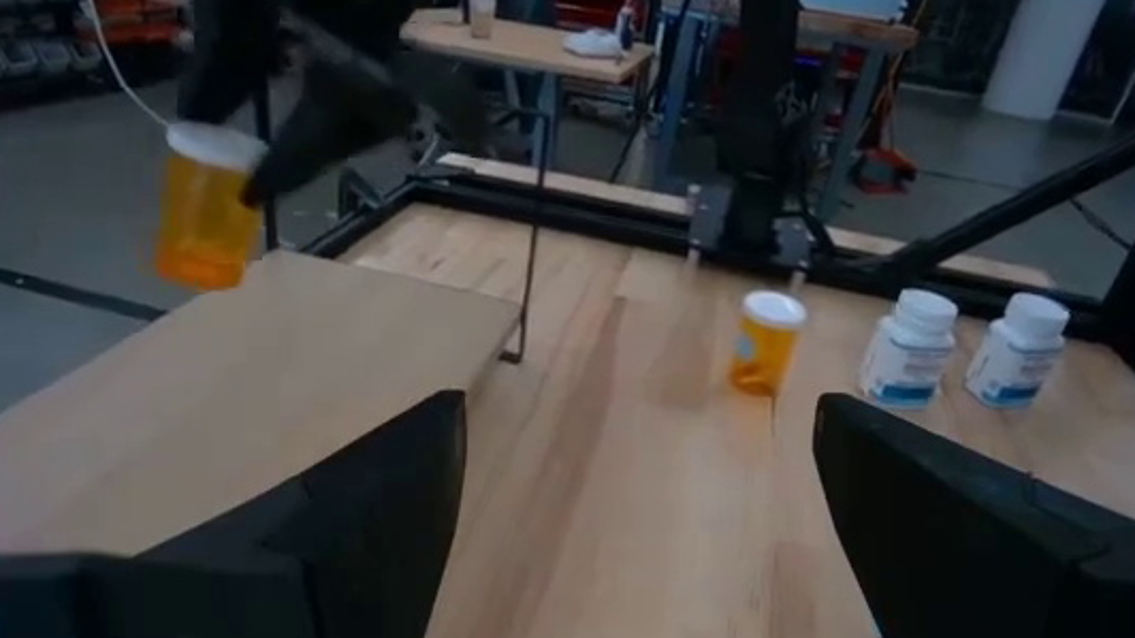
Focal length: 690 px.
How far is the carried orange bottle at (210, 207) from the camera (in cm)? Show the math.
Real span ≈ 7.4 cm
Edge pixels: (203, 289), (218, 127)
Span in pixels = √((218 - 203)² + (289 - 127)²) = 163 px
Distance from the camera = focal length · real span / span in pixels = 690 · 7.4 / 163 = 31.3 cm
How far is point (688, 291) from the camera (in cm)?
65.0
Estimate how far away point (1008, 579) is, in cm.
6.6
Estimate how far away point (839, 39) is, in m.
2.02
